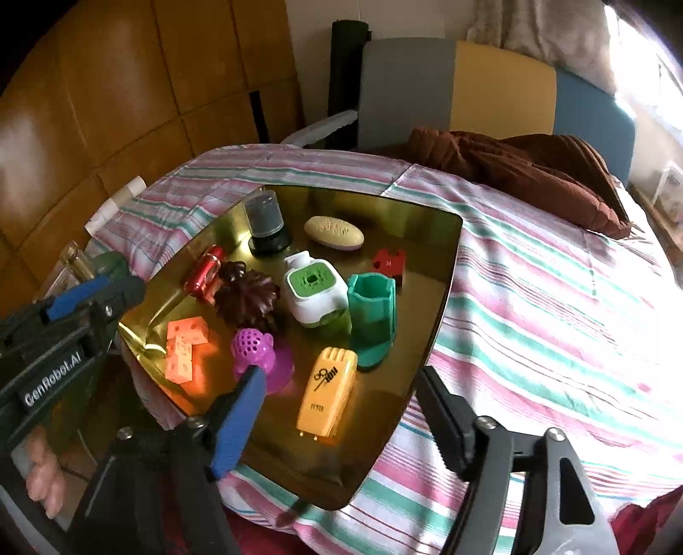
Question: Where in the image do you see a purple perforated ball, and how far from the camera (in millimetres)?
Answer: (252, 344), 182 mm

Question: Point to a chair, then give the depth in millimetres.
Answer: (470, 94), 612 mm

Question: At which pixel can you see a brown fluted mould, and how far away, in millimetres?
Answer: (248, 299), 217 mm

Question: Where in the image do you see the soap bar, and how far from the camera (in millimetres)?
Answer: (334, 232), 280 mm

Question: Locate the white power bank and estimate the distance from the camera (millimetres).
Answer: not in view

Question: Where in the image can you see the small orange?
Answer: can't see any small orange

